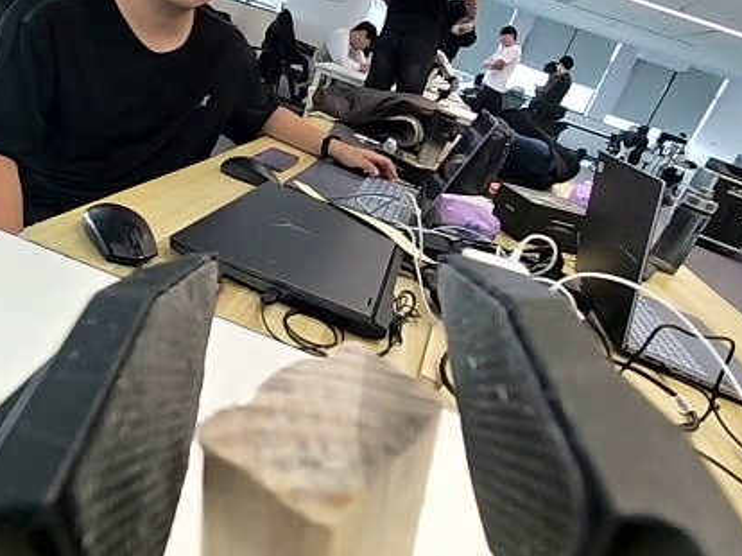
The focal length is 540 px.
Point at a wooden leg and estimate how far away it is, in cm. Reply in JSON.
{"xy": [319, 465], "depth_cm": 8.3}
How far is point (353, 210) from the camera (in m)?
0.942
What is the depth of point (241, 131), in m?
1.218
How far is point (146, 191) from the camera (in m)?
0.764
